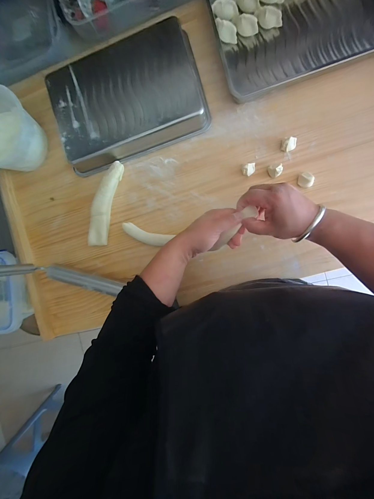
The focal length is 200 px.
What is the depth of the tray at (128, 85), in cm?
43.4
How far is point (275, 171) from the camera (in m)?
0.395
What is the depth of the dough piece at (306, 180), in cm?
39.7
